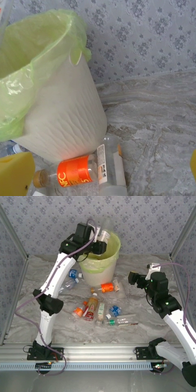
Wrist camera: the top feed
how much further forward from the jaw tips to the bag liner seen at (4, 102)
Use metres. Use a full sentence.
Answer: The remaining forward travel before the fingers are even with the bag liner seen at (4, 102) is 0.118 m.
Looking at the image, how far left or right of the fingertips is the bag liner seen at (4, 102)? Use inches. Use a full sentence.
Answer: In the left-right direction, the bag liner seen at (4, 102) is displaced from the claw by 5.6 in left.
